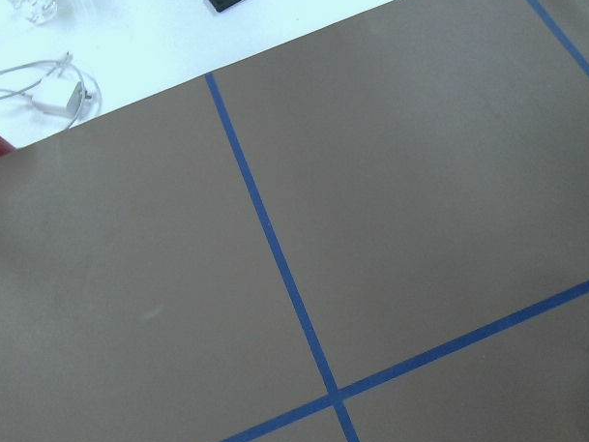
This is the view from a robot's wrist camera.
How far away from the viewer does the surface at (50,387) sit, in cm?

44.1

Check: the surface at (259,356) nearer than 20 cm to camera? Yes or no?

No

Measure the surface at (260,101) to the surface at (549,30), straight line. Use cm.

35.2

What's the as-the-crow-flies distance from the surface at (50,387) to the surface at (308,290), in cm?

27.2

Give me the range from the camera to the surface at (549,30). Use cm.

53.2

